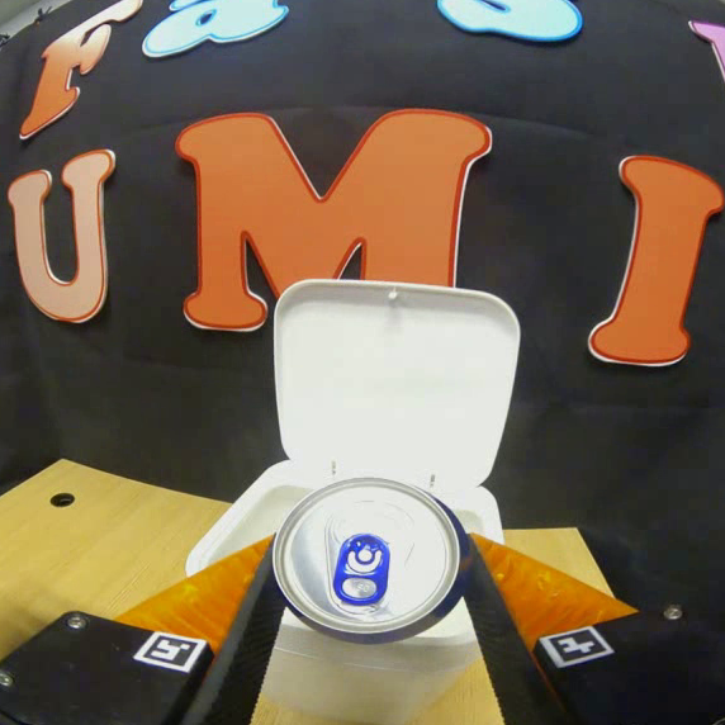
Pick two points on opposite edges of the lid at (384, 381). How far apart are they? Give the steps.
Physical size ≈ 18.6 cm
Edge pixels: (275, 367), (509, 397)
Size in the image = √((509 − 275)² + (397 − 367)²) = 236 px
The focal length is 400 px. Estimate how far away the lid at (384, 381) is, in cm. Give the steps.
Distance from the camera = focal length × physical size / size in the image = 400 × 18.6 / 236 = 31.5 cm
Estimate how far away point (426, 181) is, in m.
0.363
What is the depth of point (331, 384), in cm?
31.9
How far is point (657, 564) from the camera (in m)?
0.470
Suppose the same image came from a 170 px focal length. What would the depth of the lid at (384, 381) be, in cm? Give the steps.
Distance from the camera = focal length × physical size / size in the image = 170 × 18.6 / 236 = 13.4 cm
